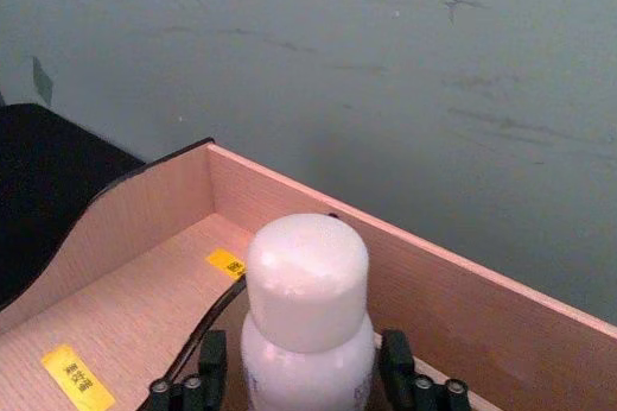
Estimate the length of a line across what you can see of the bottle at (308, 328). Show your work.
True size ≈ 4.4 cm
Opposite edges: (243, 332), (372, 325)
Apparent size = sqrt((372 - 243)^2 + (332 - 325)^2) = 129 px
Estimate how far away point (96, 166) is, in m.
0.58
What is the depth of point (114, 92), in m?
0.57
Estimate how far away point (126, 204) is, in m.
0.28
